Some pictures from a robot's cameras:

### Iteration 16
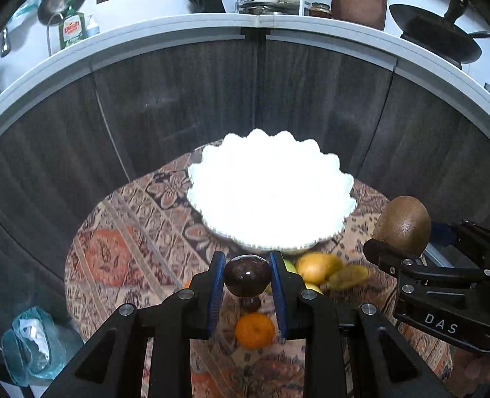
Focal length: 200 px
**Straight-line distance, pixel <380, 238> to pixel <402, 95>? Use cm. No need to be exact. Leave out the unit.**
34

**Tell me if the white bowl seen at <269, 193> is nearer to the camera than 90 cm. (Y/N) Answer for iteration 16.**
Y.

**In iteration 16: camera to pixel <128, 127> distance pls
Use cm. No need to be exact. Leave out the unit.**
39


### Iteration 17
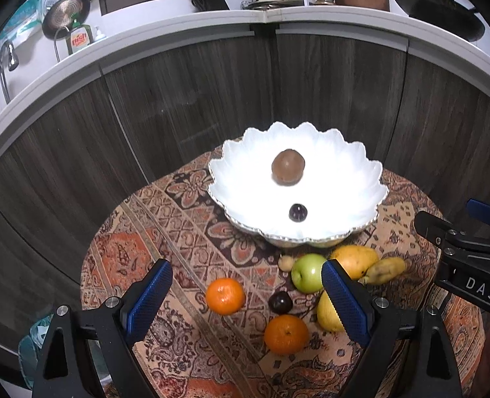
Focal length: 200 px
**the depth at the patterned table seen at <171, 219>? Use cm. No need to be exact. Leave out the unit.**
33


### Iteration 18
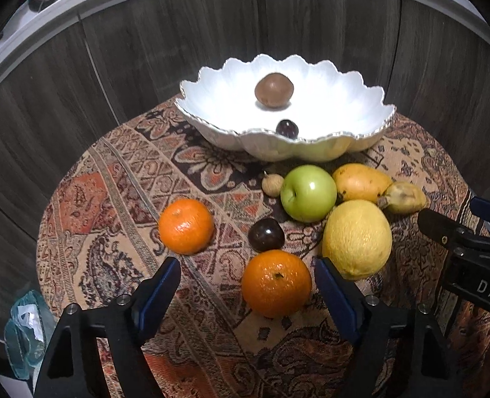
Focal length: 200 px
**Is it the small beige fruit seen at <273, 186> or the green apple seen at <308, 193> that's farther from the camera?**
small beige fruit


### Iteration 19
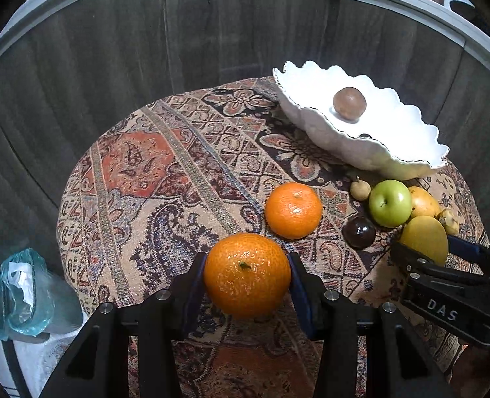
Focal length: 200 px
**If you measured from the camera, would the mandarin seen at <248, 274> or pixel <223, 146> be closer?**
mandarin seen at <248, 274>

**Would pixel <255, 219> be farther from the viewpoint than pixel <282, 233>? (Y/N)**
Y.

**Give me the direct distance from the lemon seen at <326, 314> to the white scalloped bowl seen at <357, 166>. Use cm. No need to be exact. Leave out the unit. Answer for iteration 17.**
26

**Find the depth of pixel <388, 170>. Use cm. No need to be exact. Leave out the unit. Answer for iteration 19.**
17

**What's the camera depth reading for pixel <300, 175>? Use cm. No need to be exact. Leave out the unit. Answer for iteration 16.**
40

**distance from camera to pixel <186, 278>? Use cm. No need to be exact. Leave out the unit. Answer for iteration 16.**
27

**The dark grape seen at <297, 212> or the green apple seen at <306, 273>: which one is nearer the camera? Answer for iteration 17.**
green apple

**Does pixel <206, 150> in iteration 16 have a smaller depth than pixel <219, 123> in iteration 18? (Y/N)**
N.

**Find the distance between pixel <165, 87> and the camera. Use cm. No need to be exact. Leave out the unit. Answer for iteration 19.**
35

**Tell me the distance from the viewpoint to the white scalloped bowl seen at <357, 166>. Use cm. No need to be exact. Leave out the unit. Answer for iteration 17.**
32

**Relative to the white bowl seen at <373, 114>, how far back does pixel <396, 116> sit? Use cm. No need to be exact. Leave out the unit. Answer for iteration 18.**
6

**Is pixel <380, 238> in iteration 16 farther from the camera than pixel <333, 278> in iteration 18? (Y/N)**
Y.

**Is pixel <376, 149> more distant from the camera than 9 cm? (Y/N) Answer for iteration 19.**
Y.

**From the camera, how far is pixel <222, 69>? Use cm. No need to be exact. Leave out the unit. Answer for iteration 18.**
29

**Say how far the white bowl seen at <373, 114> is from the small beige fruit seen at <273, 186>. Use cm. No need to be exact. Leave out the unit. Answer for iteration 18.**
18

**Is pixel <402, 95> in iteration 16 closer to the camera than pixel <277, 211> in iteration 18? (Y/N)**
N.

